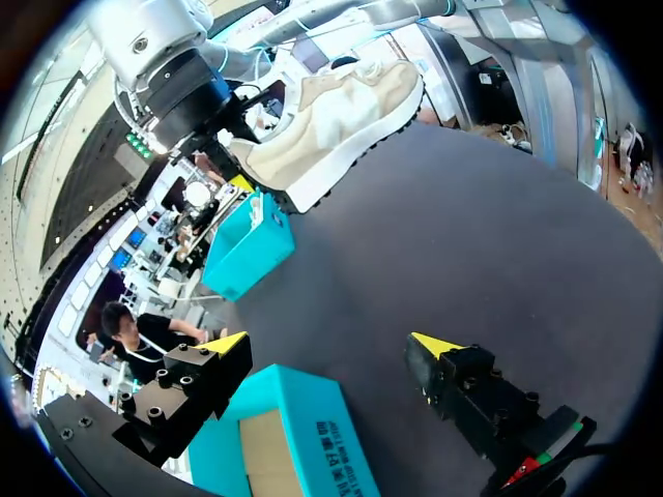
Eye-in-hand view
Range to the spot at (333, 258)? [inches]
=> 20.9
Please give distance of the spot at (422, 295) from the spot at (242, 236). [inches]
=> 33.2
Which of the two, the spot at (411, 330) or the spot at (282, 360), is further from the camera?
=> spot at (282, 360)
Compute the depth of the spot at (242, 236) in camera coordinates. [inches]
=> 37.7
